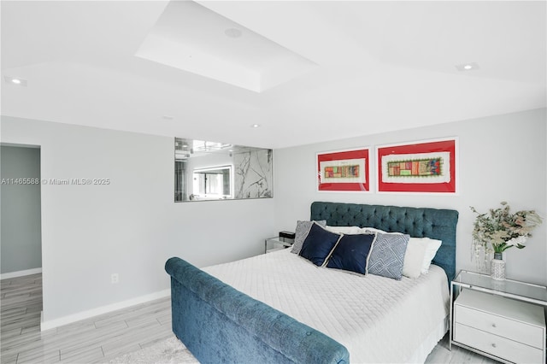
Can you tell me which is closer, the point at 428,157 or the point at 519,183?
the point at 519,183

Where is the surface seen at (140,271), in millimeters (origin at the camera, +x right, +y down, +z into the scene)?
(-1746, 1174, 3525)

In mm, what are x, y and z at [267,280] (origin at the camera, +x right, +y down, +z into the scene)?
(-52, 926, 2518)

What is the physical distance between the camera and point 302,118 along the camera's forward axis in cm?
343

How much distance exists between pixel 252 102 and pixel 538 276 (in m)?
3.15

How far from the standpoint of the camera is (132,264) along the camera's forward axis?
11.4ft

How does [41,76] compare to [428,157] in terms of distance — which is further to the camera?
[428,157]

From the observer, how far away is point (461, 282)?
2471 mm

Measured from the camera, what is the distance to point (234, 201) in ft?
14.8

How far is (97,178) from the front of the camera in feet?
10.5

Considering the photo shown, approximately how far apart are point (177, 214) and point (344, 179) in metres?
2.45

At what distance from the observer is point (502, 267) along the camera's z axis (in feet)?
8.03

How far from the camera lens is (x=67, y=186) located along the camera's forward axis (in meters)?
3.01

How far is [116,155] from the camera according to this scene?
334cm

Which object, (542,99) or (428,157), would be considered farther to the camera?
(428,157)

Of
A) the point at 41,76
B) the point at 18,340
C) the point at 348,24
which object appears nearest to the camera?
the point at 348,24

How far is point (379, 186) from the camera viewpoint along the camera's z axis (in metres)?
3.48

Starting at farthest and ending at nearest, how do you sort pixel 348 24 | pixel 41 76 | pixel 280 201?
pixel 280 201, pixel 41 76, pixel 348 24

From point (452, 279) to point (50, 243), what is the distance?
429 centimetres

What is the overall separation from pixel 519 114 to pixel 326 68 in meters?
1.92

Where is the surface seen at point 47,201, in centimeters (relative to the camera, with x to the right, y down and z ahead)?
(-243, 21, 288)

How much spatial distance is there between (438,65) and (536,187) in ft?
5.04

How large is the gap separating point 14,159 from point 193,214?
3.19m
